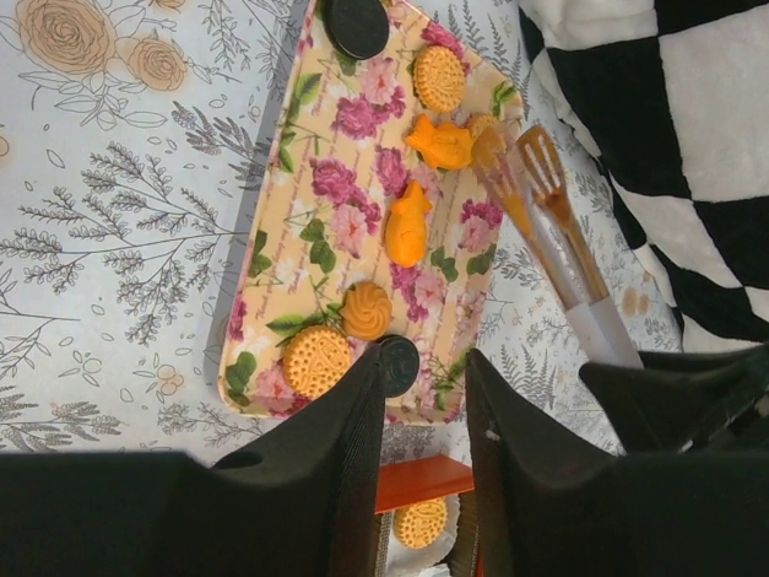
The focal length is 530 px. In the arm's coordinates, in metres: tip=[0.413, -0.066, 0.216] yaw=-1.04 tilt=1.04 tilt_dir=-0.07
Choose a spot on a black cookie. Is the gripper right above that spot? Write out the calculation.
Black cookie: at (353, 23)
Spot straight below the gripper: (176, 299)
Gap right in the picture ≈ 0.109 m
Gap up in the picture ≈ 0.175 m
Picture right, in the arm's axes = (cos(yaw), sin(yaw)) = (cos(-1.04), sin(-1.04)) = (0.506, -0.862)
Picture up, in the arm's axes = (-sin(yaw), cos(yaw)) = (0.862, 0.506)
Move = gap right × picture right + gap up × picture up = 0.109 × (0.506, -0.862) + 0.175 × (0.862, 0.506) = (0.206, -0.005) m
New position = tip + move = (0.413, -0.066) + (0.206, -0.005) = (0.619, -0.071) m
Distance to move = √(0.206² + (-0.005)²) = 0.206 m
Lined up (within 0.02 m)? 0.206 ≥ 0.02, so no
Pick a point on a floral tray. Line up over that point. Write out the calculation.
Floral tray: at (342, 165)
Spot straight below the gripper: (176, 299)
Gap right in the picture ≈ 0.108 m
Gap up in the picture ≈ 0.085 m
Picture right, in the arm's axes = (cos(yaw), sin(yaw)) = (cos(-1.04), sin(-1.04)) = (0.506, -0.862)
Picture up, in the arm's axes = (-sin(yaw), cos(yaw)) = (0.862, 0.506)
Move = gap right × picture right + gap up × picture up = 0.108 × (0.506, -0.862) + 0.085 × (0.862, 0.506) = (0.128, -0.050) m
New position = tip + move = (0.413, -0.066) + (0.128, -0.050) = (0.541, -0.116) m
Distance to move = √(0.128² + (-0.050)²) = 0.137 m
Already lined up (within 0.02 m)? 0.137 ≥ 0.02, so no
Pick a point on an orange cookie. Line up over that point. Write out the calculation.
Orange cookie: at (437, 66)
Spot straight below the gripper: (176, 299)
Gap right in the picture ≈ 0.183 m
Gap up in the picture ≈ 0.164 m
Picture right, in the arm's axes = (cos(yaw), sin(yaw)) = (cos(-1.04), sin(-1.04)) = (0.506, -0.862)
Picture up, in the arm's axes = (-sin(yaw), cos(yaw)) = (0.862, 0.506)
Move = gap right × picture right + gap up × picture up = 0.183 × (0.506, -0.862) + 0.164 × (0.862, 0.506) = (0.234, -0.075) m
New position = tip + move = (0.413, -0.066) + (0.234, -0.075) = (0.647, -0.141) m
Distance to move = √(0.234² + (-0.075)²) = 0.246 m
Already lined up (within 0.02 m)? 0.246 ≥ 0.02, so no
